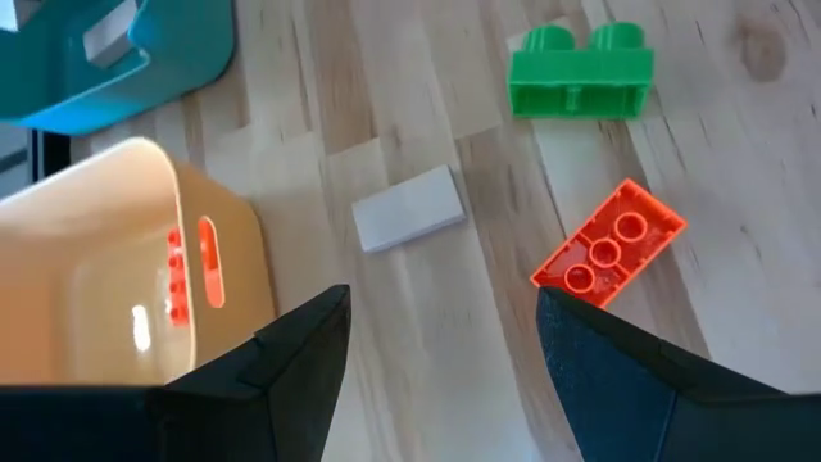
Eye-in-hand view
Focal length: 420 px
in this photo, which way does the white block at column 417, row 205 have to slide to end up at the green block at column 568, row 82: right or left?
right
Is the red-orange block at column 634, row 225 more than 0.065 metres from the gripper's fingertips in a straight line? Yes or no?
yes
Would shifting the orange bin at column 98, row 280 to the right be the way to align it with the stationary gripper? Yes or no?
yes
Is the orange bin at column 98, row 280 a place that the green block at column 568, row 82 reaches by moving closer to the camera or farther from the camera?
farther
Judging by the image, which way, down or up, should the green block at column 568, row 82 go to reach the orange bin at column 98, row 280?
down
